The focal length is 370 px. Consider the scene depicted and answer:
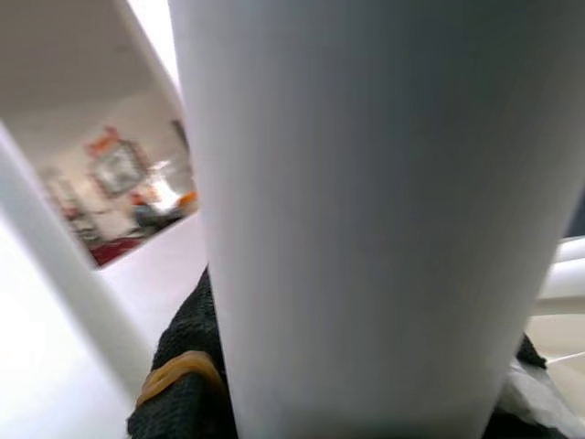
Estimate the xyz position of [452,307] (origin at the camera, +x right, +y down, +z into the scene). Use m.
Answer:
(0.023, 0.013, 0.053)

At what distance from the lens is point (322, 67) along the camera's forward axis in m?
0.04

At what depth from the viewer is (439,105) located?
41 mm

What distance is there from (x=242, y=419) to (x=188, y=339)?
0.02 metres

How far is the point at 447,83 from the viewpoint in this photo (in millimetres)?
40

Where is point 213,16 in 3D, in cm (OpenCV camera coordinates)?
(-1.0, -2.4, 4.5)

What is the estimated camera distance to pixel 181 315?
71 mm

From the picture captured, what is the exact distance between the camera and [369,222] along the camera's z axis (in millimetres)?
47

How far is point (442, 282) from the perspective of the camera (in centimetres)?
5.1

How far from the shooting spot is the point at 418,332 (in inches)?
2.13

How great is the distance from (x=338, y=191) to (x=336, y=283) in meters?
0.01

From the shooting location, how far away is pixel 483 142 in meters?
0.04

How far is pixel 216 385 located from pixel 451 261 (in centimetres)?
4.2

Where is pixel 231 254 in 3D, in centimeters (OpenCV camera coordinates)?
(-0.9, 0.6, 5.8)

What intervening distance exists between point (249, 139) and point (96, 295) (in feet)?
0.97

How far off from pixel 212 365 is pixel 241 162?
35mm

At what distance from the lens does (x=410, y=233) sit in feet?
0.15
